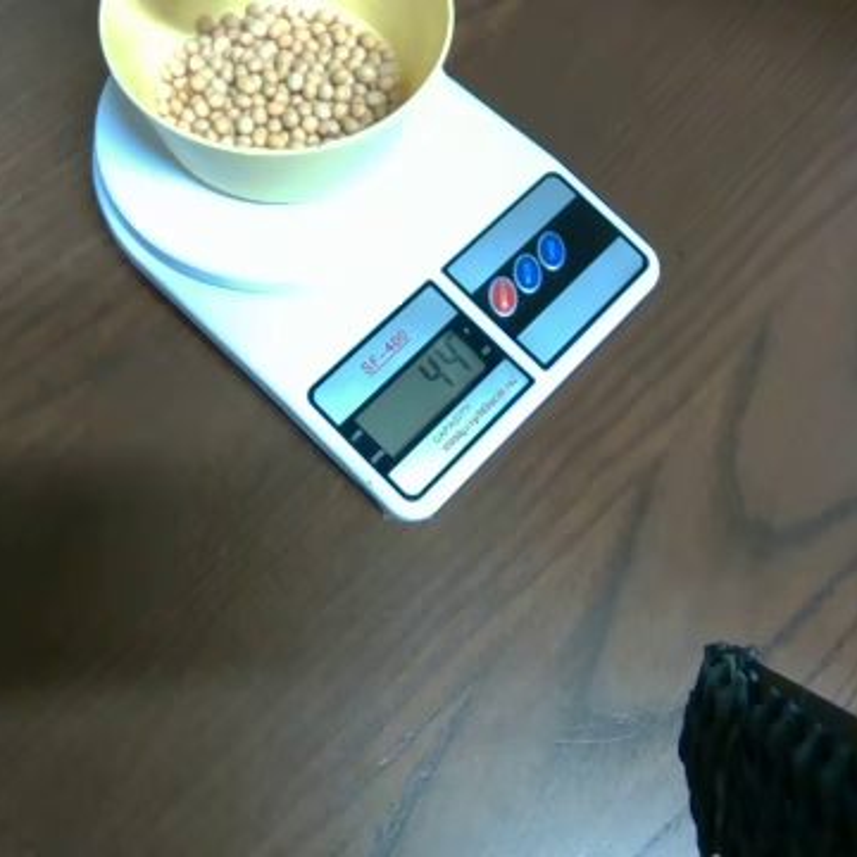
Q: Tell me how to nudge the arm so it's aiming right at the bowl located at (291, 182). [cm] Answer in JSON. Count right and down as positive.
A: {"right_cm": -1, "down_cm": -3}
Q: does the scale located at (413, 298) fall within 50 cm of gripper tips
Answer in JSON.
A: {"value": true}
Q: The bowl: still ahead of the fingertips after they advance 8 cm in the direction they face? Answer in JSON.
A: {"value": true}
